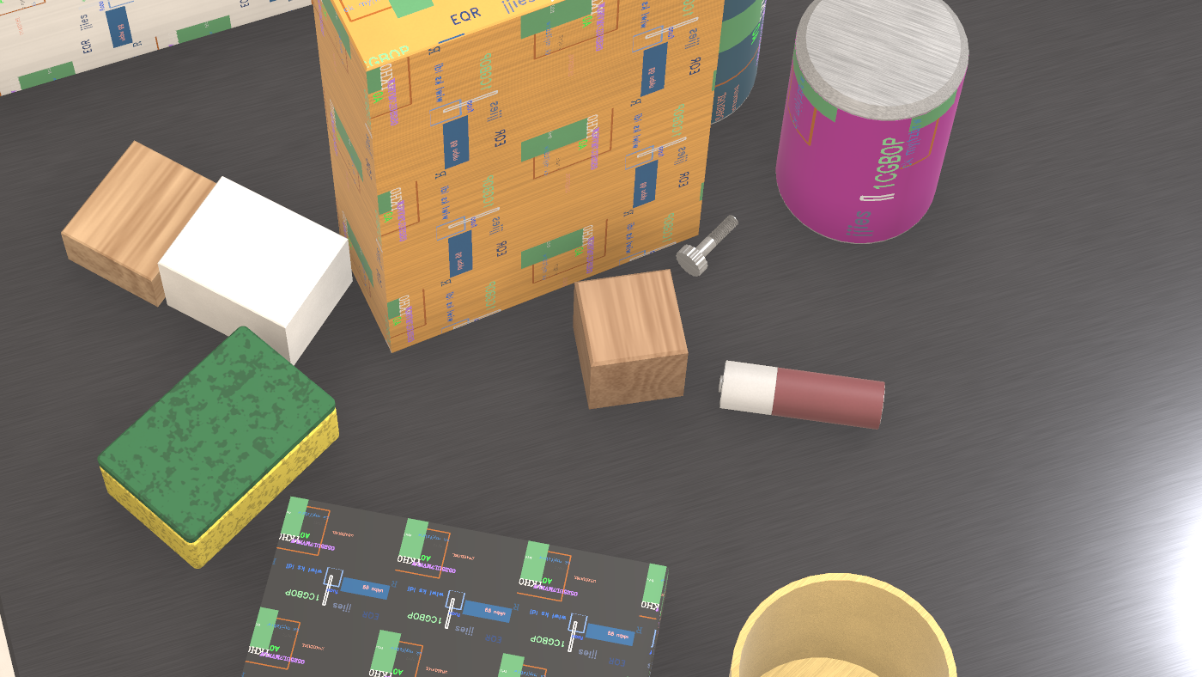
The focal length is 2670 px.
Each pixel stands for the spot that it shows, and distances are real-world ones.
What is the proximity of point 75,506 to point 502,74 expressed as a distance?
0.28m

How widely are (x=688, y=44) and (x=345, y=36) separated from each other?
0.15m

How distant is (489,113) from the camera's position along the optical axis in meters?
1.05

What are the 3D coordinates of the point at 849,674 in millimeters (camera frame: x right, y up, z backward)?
(103, -140, -1108)

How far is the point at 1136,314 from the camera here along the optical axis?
3.934 feet

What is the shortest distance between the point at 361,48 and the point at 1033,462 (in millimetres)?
364

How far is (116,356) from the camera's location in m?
1.18

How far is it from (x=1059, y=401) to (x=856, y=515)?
4.26 inches

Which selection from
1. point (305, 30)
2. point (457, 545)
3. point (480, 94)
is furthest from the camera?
point (305, 30)

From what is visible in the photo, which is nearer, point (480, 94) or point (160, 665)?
point (480, 94)

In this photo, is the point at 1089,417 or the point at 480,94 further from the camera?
the point at 1089,417

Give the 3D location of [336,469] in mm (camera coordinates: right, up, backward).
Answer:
(-114, -57, -1152)

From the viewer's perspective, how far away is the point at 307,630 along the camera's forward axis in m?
1.08

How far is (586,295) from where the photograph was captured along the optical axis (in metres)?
1.15

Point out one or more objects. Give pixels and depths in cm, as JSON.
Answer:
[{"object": "battery", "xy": [802, 394], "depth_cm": 115.3}, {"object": "can", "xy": [869, 114], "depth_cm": 111.9}]

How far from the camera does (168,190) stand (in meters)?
1.19

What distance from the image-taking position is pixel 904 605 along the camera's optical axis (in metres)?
1.04

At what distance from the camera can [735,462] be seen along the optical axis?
1158 millimetres
